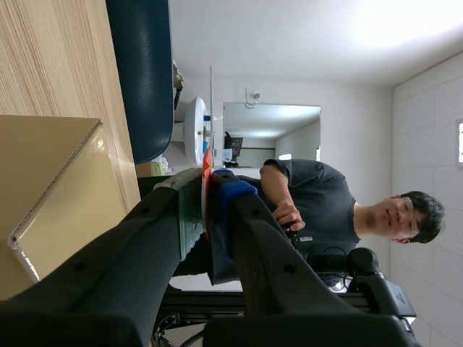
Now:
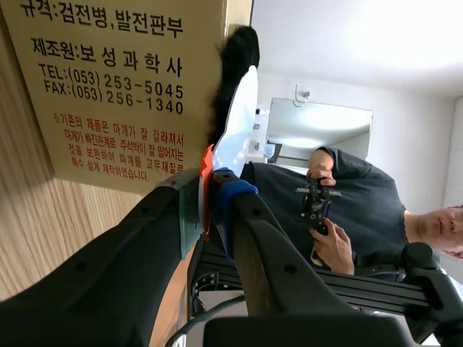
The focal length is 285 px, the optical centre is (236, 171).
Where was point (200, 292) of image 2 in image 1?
[165, 331]
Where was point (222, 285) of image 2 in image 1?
[186, 322]
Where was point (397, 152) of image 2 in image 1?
[347, 142]
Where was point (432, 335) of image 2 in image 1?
hidden
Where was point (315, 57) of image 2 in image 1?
[259, 61]
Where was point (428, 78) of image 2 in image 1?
[366, 72]
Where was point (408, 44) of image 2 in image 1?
[343, 45]
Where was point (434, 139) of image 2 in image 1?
[378, 126]
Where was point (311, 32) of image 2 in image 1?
[252, 40]
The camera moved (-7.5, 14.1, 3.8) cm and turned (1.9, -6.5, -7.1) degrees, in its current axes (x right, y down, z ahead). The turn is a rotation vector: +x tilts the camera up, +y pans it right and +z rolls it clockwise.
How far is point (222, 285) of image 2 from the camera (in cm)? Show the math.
In image 1: (186, 322)
Lens distortion: small
With the camera's turn undone = (186, 322) rotated by (-1.9, 6.5, 7.1) degrees = (199, 326)
Parallax in y = 326 - 285 = 41 px
Pixels from centre = 326 - 171 = 155 px
Depth = (focal length × move down - pixels from centre × move ahead) / parallax = (285 × 14.1 - 155 × 3.8) / 41 = (4018.5 - 589) / 41 = 3429.5 / 41 = 83.6 cm
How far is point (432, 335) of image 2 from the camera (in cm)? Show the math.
In image 1: hidden, so can't triangulate
Depth ≈ 72.9 cm
